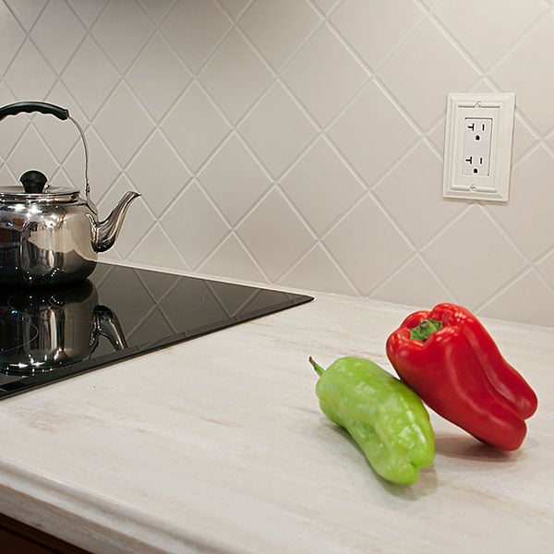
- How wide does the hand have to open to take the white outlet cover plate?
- About 7.2 centimeters
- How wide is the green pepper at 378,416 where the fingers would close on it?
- About 5.5 centimeters
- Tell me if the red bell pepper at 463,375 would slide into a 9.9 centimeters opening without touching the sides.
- Yes
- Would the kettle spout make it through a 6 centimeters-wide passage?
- Yes
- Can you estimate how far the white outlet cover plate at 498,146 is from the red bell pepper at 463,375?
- About 46.5 centimeters
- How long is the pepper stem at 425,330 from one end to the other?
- About 2.7 centimeters
